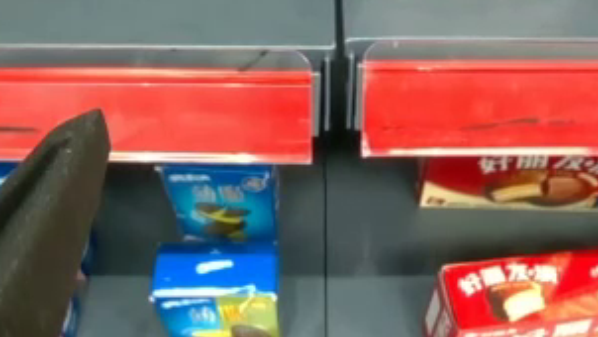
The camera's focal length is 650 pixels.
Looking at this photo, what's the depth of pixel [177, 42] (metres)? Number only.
0.260
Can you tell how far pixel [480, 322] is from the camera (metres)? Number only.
0.503
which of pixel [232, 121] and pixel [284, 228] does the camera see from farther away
pixel [284, 228]
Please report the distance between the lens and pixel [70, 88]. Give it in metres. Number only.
0.257
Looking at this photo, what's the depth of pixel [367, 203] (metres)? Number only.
0.693
